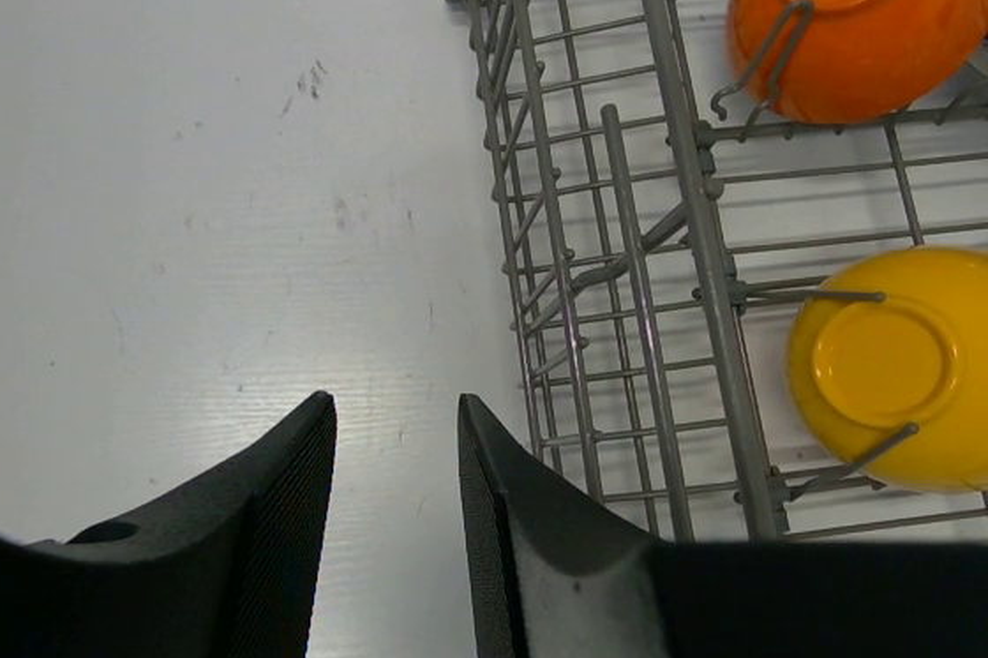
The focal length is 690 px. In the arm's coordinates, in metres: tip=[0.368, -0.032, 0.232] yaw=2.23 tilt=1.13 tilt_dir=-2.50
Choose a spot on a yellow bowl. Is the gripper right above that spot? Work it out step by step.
Yellow bowl: at (891, 364)
Spot straight below the gripper: (397, 462)
Gap right in the picture ≈ 0.195 m
Gap up in the picture ≈ 0.035 m
Picture right, in the arm's axes = (cos(yaw), sin(yaw)) = (cos(2.23), sin(2.23)) = (-0.612, 0.790)
Picture up, in the arm's axes = (-sin(yaw), cos(yaw)) = (-0.790, -0.612)
Move = gap right × picture right + gap up × picture up = 0.195 × (-0.612, 0.790) + 0.035 × (-0.790, -0.612) = (-0.147, 0.133) m
New position = tip + move = (0.368, -0.032) + (-0.147, 0.133) = (0.221, 0.101) m
Length of the move = √((-0.147)² + 0.133²) = 0.198 m
Lined up (within 0.02 m)? 0.198 ≥ 0.02, so no
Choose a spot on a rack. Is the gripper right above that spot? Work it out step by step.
Rack: at (759, 198)
Spot straight below the gripper: (397, 462)
Gap right in the picture ≈ 0.207 m
Gap up in the picture ≈ 0.153 m
Picture right, in the arm's axes = (cos(yaw), sin(yaw)) = (cos(2.23), sin(2.23)) = (-0.612, 0.790)
Picture up, in the arm's axes = (-sin(yaw), cos(yaw)) = (-0.790, -0.612)
Move = gap right × picture right + gap up × picture up = 0.207 × (-0.612, 0.790) + 0.153 × (-0.790, -0.612) = (-0.248, 0.070) m
New position = tip + move = (0.368, -0.032) + (-0.248, 0.070) = (0.120, 0.038) m
Length of the move = √((-0.248)² + 0.070²) = 0.258 m
Lined up (within 0.02 m)? 0.258 ≥ 0.02, so no
